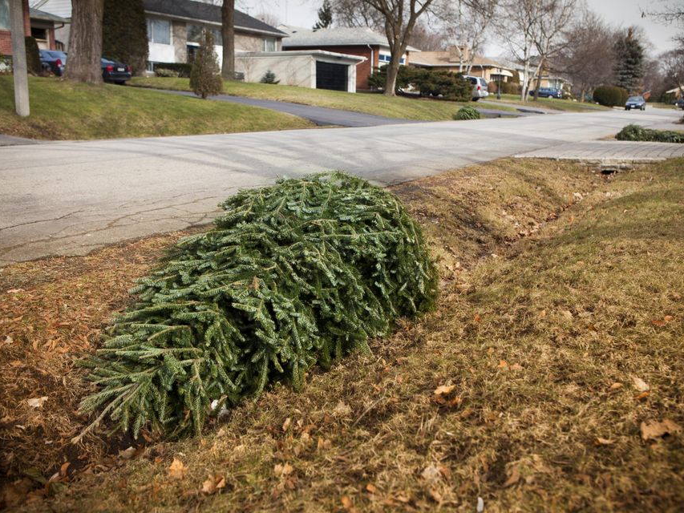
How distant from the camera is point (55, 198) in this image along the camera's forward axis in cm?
641

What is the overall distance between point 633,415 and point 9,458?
2.95m

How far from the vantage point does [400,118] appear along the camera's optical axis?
25.8 metres

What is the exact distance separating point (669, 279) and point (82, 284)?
13.7ft

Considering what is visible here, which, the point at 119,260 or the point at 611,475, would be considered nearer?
the point at 611,475

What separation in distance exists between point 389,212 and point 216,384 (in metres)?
1.74

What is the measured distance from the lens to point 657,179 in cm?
847

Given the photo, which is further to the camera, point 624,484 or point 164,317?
point 164,317

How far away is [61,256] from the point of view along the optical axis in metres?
4.50

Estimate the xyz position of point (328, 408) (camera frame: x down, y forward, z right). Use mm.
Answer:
(843, 3095, -75)

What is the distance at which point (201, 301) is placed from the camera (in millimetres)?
3078

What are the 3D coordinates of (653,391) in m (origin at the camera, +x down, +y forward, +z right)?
(0.65, 2.64, 1.50)

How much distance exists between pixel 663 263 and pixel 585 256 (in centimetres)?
61

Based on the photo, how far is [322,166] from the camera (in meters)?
9.27

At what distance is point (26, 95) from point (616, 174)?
43.7 feet

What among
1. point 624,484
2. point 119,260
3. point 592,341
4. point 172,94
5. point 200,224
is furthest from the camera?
point 172,94

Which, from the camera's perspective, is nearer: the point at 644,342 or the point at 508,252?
the point at 644,342

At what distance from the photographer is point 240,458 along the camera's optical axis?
271cm

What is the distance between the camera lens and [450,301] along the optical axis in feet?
14.5

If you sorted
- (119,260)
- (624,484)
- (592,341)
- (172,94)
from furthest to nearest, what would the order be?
(172,94), (119,260), (592,341), (624,484)

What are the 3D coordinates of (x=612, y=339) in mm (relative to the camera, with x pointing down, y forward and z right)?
(489, 3242, 1592)

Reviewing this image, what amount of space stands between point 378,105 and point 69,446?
27046 mm

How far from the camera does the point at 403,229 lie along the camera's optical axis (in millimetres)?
3915
